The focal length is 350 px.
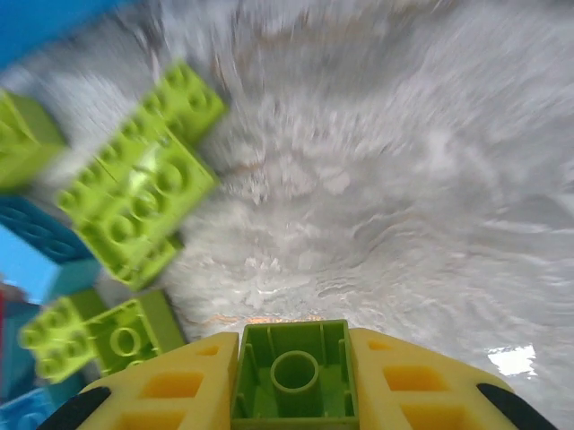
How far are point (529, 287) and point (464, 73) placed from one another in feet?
0.305

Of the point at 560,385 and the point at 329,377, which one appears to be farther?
the point at 560,385

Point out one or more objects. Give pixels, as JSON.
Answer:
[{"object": "small yellow-green lego", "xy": [294, 385]}]

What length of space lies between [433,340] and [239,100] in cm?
13.9

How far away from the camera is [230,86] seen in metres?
0.166

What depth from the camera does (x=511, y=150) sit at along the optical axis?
14.3 centimetres

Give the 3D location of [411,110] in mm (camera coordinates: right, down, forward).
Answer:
(53, -45, 150)

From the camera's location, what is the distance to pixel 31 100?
0.176 metres

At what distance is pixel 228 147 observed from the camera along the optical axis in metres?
0.167

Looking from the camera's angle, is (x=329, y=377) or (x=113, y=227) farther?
(x=113, y=227)

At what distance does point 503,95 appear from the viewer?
5.64 inches

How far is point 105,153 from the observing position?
16.7cm

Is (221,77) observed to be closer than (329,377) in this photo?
No

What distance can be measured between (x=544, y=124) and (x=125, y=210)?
18.2 centimetres

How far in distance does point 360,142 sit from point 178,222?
89mm

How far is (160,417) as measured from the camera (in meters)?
0.058

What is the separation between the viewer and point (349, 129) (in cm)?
15.6

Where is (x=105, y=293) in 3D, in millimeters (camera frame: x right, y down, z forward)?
(-95, 41, 181)
